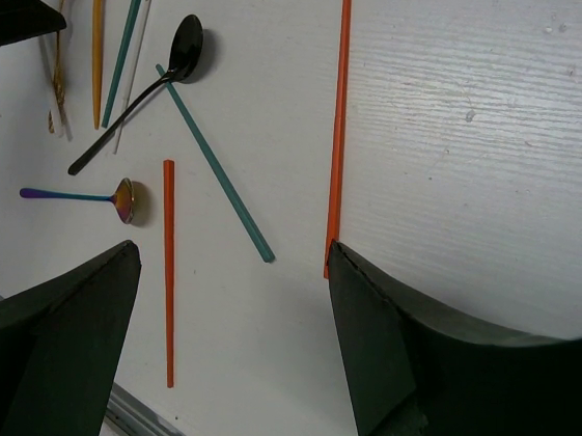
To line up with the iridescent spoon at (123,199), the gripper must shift left.
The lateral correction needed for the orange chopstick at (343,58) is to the right.
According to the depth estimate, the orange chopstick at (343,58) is 25.6 cm from the camera.
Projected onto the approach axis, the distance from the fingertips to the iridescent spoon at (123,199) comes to 14.2 cm.
